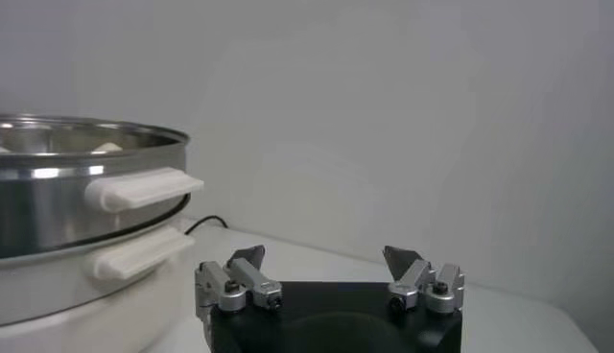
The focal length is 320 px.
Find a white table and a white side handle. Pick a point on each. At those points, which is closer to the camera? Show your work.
White table: pixel (500, 308), depth ≈ 48.6 cm
White side handle: pixel (142, 188), depth ≈ 24.8 cm
Comparison: 24.8 < 48.6
Answer: white side handle
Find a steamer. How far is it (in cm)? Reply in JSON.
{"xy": [66, 198], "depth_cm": 22.9}
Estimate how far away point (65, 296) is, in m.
0.248
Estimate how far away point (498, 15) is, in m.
0.456
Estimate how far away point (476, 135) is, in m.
0.495
